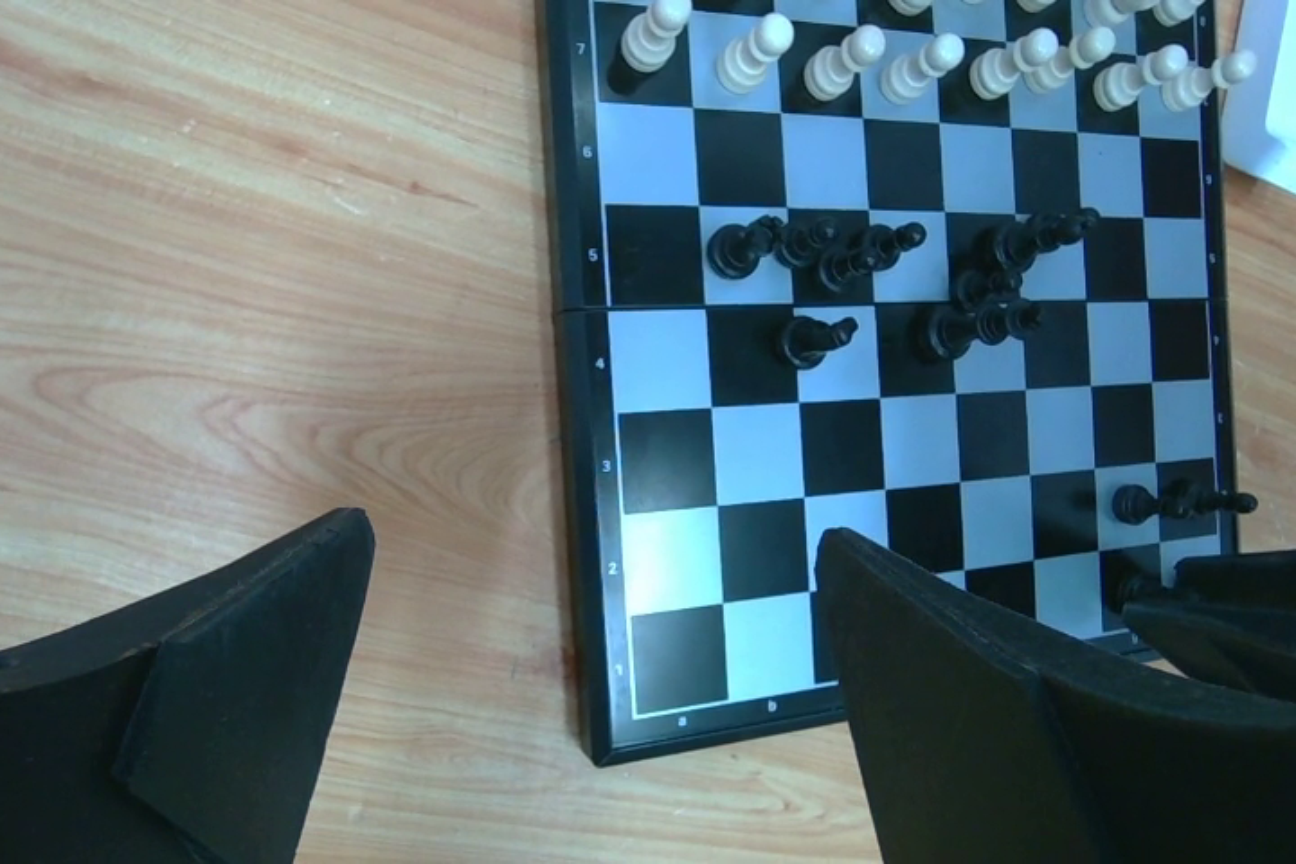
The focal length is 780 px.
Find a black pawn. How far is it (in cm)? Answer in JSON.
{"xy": [810, 337], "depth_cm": 25.0}
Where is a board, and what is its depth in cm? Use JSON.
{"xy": [963, 458], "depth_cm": 27.6}
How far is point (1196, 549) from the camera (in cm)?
30.8
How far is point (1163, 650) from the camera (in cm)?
27.3
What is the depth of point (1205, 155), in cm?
31.0
